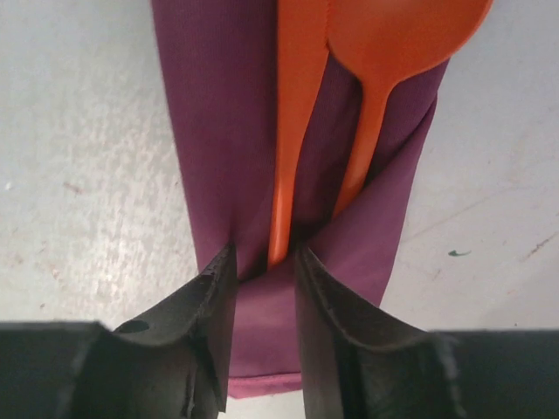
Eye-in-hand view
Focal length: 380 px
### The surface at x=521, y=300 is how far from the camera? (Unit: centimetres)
About 24.3 cm from the camera.

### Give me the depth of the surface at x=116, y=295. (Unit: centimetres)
Roughly 19.2 cm.

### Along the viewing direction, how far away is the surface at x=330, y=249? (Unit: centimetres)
15.7 cm from the camera.

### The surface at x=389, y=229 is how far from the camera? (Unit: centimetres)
16.4 cm, roughly.

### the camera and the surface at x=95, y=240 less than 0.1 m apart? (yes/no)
No.

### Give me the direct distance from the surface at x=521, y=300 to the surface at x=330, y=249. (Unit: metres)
I get 0.165 m.

